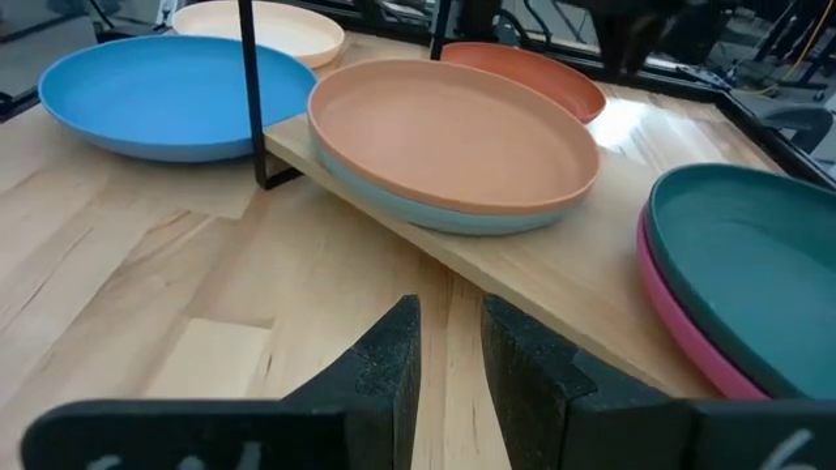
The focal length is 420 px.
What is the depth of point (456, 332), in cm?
23.2
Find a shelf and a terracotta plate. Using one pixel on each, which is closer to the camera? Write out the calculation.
Shelf: pixel (549, 280), depth ≈ 20.9 cm
Terracotta plate: pixel (451, 131), depth ≈ 30.1 cm
Depths: 20.9 < 30.1
Closer to the camera: shelf
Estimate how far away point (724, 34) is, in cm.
307.2
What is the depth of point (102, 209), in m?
0.255
